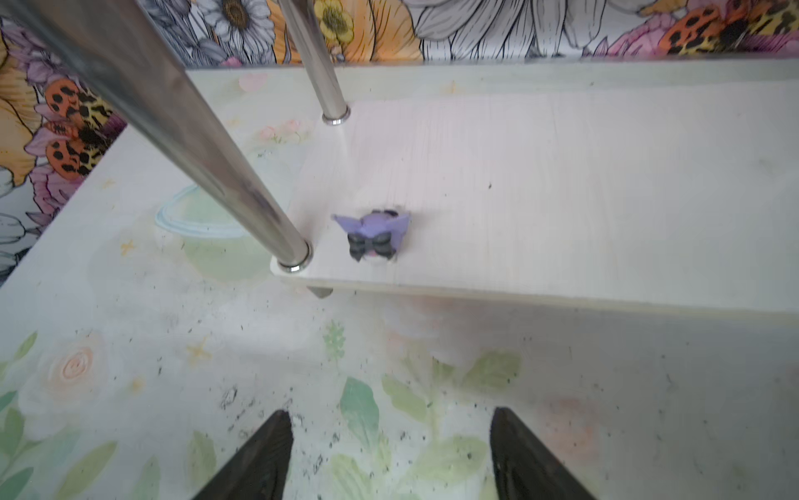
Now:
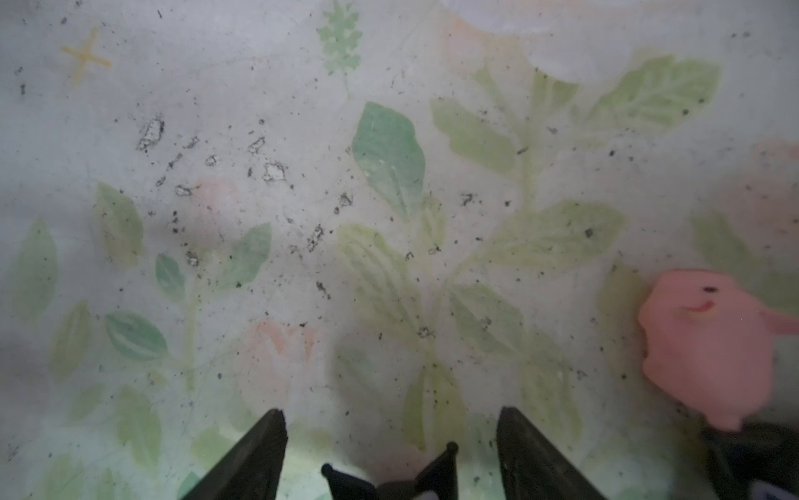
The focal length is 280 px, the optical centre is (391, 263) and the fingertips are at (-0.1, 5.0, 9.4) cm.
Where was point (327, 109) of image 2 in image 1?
[327, 381]
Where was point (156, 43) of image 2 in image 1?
[238, 343]
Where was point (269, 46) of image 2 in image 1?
[297, 345]
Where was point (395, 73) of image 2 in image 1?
[362, 360]
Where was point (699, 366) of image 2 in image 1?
out of view
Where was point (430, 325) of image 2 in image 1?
out of view
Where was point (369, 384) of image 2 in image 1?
out of view
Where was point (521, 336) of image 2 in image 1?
out of view
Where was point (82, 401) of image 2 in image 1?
out of view
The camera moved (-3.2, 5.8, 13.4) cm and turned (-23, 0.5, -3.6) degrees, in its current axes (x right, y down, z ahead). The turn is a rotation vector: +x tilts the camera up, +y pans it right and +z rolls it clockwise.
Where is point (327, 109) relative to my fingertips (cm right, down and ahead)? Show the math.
Match in image 1: (327, 381)
Lens distortion: small, but non-square pixels can throw off triangulation
Depth by eye ≈ 13.4 cm
Right of the camera ≈ -3.1 cm
Down from the camera ≈ -6.9 cm
From the fingertips = (right, down, depth) − fingertips = (-3.1, -6.9, 13.4) − (-0.1, 5.0, 9.4) = (-3.0, -11.9, 4.0) cm
If I closed now, would that point be between the fingertips? no
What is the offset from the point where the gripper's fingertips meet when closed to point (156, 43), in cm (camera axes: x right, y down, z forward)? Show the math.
Match in image 1: (238, 343)
Lens distortion: small, but non-square pixels can throw off triangulation
Depth by eye ≈ 14.6 cm
Right of the camera ≈ -12.3 cm
Down from the camera ≈ -10.8 cm
From the fingertips = (right, down, depth) − fingertips = (-12.3, -10.8, 14.6) − (-0.1, 5.0, 9.4) = (-12.2, -15.8, 5.2) cm
If I closed now, would that point be between the fingertips? no
